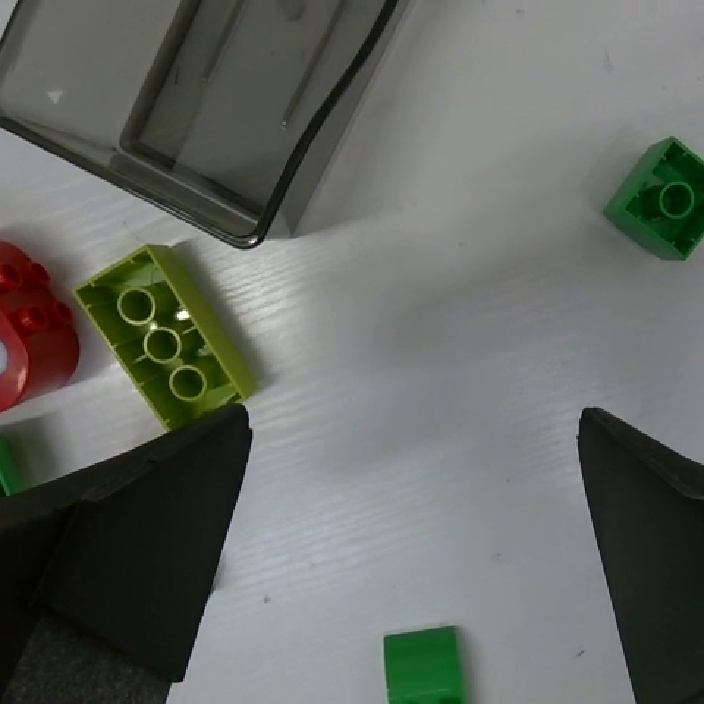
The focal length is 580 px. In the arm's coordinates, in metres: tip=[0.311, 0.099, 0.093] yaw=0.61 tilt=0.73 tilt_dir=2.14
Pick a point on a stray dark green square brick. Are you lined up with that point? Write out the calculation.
Stray dark green square brick: pixel (673, 197)
Where the gripper would land if it went straight down: (414, 366)
Error right in the picture ≈ 0.096 m
Error up in the picture ≈ 0.064 m
Picture right, in the arm's axes = (cos(yaw), sin(yaw)) = (cos(0.61), sin(0.61)) = (0.820, 0.573)
Picture up, in the arm's axes = (-sin(yaw), cos(yaw)) = (-0.573, 0.820)
Move = error right × picture right + error up × picture up = 0.096 × (0.820, 0.573) + 0.064 × (-0.573, 0.820) = (0.042, 0.107) m
Target = tip + move = (0.311, 0.099) + (0.042, 0.107) = (0.353, 0.206) m
Length of the move = √(0.042² + 0.107²) = 0.115 m
Lined up (within 0.02 m)? 0.115 ≥ 0.02, so no
